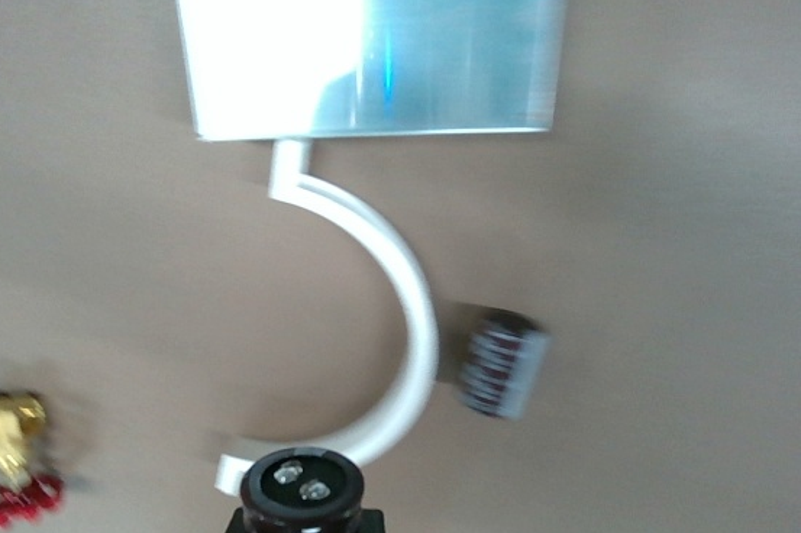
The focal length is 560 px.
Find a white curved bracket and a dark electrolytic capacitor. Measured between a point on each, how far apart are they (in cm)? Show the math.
White curved bracket: pixel (393, 414), depth ~ 29.2 cm
Dark electrolytic capacitor: pixel (506, 349), depth ~ 26.0 cm
Gap across the image ~ 6.0 cm
Depth gap = 29.2 - 26.0 = 3.2 cm
Total distance = sqrt(gap across the image**2 + depth gap**2) = sqrt(6.0**2 + 3.2**2) = 6.8 cm
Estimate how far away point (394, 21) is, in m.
0.195
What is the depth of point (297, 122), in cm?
21.3
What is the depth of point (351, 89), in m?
0.206
